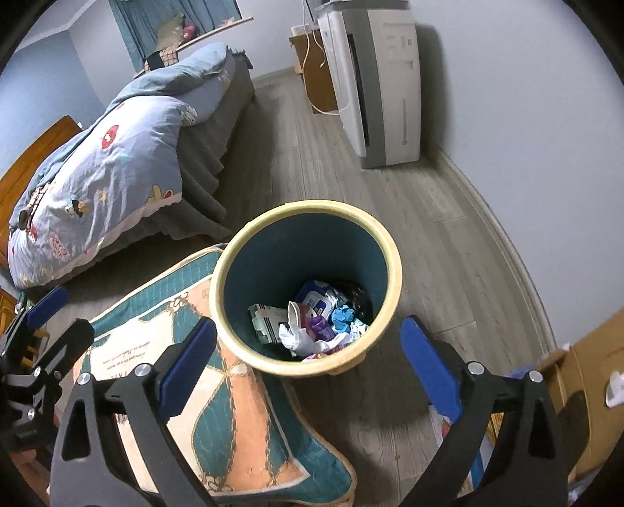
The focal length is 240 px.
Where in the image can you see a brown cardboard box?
[593, 390]

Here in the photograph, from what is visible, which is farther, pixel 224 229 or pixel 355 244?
pixel 224 229

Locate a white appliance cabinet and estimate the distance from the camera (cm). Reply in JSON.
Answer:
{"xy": [390, 90], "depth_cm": 57.1}

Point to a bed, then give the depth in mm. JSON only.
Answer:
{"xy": [117, 156], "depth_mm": 395}

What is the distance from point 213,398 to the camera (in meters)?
0.256

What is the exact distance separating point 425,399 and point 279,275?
39.4cm

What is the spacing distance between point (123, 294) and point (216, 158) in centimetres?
65.1

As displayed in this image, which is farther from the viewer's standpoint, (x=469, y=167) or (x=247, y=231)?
(x=469, y=167)

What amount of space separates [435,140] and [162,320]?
0.948 m

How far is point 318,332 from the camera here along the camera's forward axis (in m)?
0.418

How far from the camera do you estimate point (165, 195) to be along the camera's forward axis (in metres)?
0.448

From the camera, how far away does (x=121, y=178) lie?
420 millimetres

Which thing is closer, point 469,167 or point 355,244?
point 355,244

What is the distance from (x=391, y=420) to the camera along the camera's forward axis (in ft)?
1.228

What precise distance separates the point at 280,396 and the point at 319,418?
0.193 m

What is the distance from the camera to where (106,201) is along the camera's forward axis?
0.474 m

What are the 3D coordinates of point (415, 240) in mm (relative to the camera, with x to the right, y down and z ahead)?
(289, -39, 601)

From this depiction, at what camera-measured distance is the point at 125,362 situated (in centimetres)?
31.8

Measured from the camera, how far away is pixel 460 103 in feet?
1.524

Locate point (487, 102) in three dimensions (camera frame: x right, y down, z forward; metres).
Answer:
(0.421, -0.359, 0.356)

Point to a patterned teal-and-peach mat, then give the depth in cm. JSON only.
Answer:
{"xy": [218, 406], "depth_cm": 24.9}
